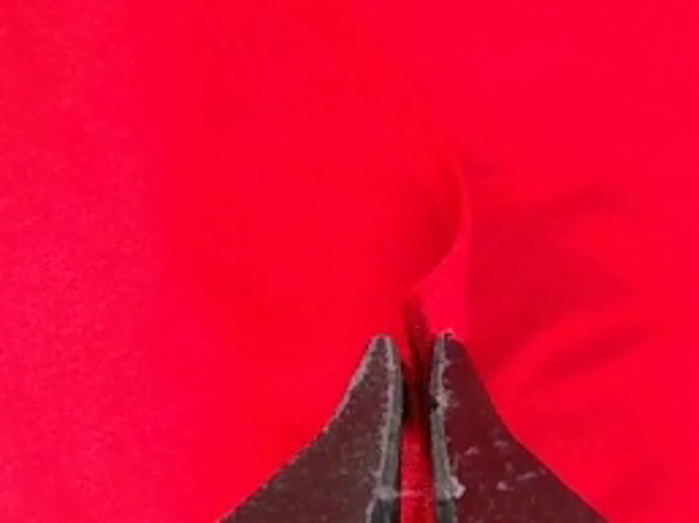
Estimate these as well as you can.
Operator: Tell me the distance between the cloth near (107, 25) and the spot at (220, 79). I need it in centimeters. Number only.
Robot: 2.6
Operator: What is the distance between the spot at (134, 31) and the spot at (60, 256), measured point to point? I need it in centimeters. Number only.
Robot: 4.9
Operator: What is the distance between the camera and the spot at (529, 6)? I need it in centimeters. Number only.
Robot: 23.9
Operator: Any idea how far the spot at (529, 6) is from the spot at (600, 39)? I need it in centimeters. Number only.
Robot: 1.9
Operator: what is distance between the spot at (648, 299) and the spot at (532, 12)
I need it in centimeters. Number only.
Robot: 7.4
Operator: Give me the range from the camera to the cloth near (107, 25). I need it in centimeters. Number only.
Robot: 22.3
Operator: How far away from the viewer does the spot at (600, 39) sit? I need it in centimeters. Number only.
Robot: 24.2
